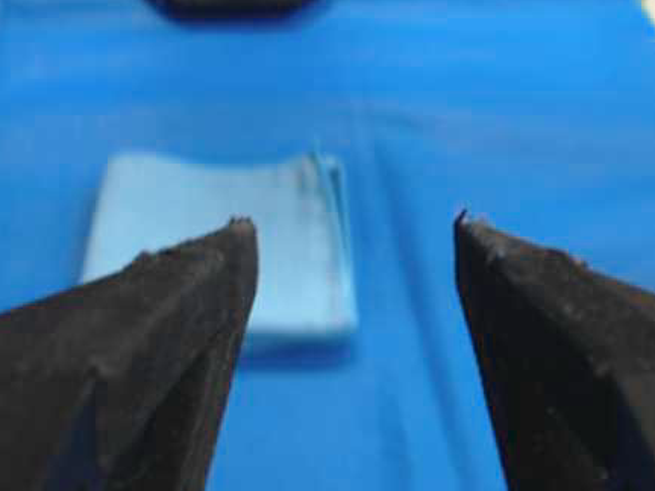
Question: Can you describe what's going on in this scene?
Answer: A folded, pale blue cloth lies on a surface covered in bright blue fabric. Two dark gripper fingers reach in from the lower left and lower right, and part of a black object shows at the top edge. The picture is rather blurry.

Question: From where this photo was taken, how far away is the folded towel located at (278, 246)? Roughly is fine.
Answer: 538 millimetres.

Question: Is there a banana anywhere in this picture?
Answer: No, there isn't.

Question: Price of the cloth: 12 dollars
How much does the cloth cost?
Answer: The cloth costs 12 dollars.

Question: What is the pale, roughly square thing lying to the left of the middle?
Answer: It looks like a folded light blue cloth or towel.

